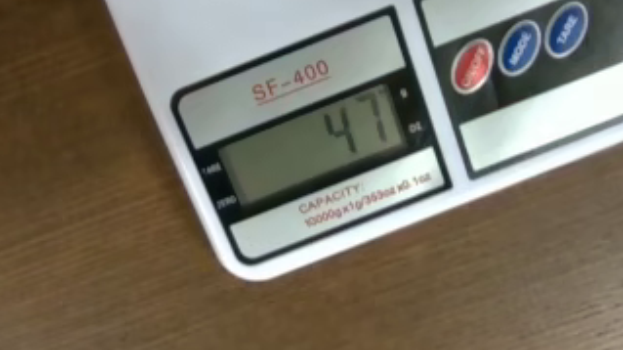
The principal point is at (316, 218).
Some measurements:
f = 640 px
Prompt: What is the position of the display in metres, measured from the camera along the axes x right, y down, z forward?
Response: (0.008, -0.024, 0.185)

